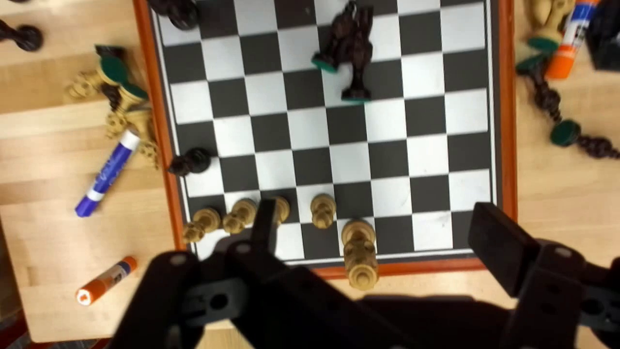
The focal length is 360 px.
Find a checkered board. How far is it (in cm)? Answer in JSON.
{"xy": [506, 120], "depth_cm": 35.7}
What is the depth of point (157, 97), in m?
0.381
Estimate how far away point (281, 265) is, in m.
0.103
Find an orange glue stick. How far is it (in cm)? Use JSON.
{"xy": [107, 280], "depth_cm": 37.8}
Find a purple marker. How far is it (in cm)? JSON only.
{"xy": [107, 172], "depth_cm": 39.7}
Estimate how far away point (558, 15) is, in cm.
34.0
